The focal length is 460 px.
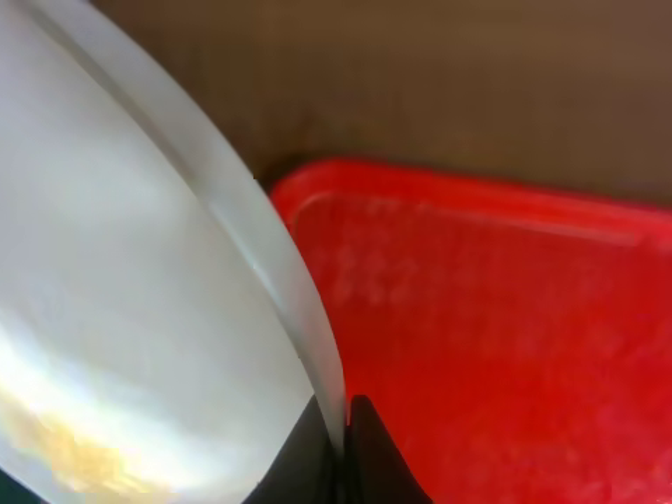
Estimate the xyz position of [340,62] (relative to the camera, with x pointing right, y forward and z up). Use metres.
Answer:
(0.003, 0.288, 0.121)

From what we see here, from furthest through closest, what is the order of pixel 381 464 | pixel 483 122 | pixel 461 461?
pixel 483 122
pixel 461 461
pixel 381 464

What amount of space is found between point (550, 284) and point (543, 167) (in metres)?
0.072

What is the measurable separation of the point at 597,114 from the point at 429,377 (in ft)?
0.637

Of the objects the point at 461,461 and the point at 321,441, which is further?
the point at 461,461

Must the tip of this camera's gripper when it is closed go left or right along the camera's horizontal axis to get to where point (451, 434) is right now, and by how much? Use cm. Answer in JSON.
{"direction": "right", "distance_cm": 6.2}

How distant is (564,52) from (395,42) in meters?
0.109

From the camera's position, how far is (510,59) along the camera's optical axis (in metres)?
0.288

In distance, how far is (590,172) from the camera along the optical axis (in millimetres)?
274

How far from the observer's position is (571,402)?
248 millimetres

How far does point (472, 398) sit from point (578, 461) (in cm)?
6.5

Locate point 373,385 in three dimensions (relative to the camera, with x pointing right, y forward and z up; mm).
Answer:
(20, 250, -73)

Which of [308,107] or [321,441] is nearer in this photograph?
[321,441]

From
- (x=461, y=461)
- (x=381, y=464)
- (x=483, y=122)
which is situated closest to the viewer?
(x=381, y=464)

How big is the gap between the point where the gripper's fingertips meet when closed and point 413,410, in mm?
167

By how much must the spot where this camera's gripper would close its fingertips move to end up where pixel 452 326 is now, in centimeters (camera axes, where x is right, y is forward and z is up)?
(6.6, 16.1, -0.8)

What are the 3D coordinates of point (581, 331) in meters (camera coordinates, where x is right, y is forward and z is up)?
(0.139, 0.255, -0.045)

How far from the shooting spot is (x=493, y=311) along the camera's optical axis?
25.8 centimetres

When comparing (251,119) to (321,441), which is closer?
(321,441)

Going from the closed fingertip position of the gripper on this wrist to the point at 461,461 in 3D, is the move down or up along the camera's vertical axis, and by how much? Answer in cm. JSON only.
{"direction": "down", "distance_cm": 7.8}

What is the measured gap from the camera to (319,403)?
3.32 inches

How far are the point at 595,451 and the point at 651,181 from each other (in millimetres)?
163

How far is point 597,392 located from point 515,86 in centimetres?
18.9

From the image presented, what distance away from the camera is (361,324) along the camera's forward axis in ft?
0.840

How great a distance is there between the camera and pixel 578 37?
0.951 ft

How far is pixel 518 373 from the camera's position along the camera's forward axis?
0.251 m

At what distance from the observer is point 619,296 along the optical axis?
0.850 feet
